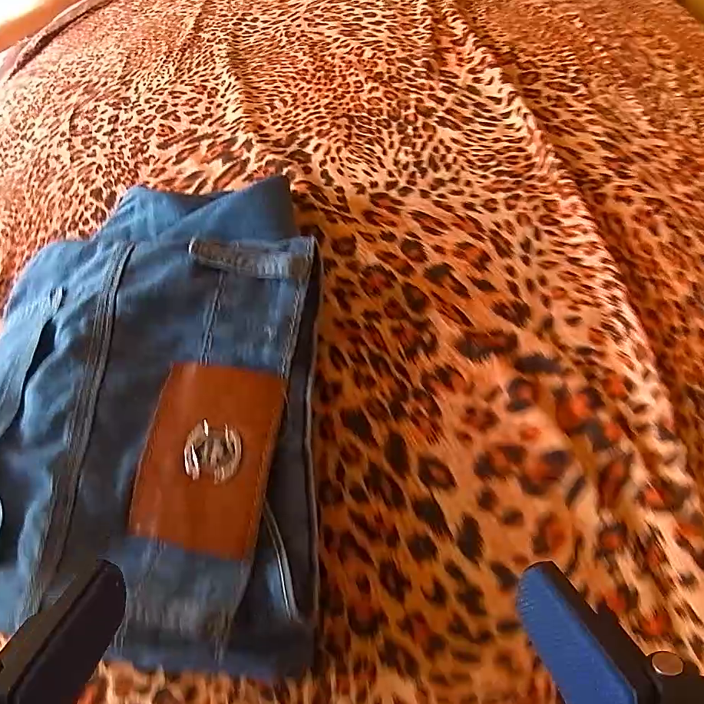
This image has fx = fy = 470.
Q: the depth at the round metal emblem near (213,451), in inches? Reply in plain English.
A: Along the camera's viewing axis, the round metal emblem near (213,451) is 7.3 in out.
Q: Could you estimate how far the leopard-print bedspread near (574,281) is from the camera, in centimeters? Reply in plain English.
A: Seen from the camera, the leopard-print bedspread near (574,281) lies at a depth of 21.9 cm.
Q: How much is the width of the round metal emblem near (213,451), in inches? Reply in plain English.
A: The round metal emblem near (213,451) measures 1.0 in across.
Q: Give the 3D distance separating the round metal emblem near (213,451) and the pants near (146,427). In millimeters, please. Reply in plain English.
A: The actual distance between the round metal emblem near (213,451) and the pants near (146,427) is close to 32 mm.
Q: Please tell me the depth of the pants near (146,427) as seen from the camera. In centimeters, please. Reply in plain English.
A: Measured from the camera, the pants near (146,427) is 19.0 cm away.
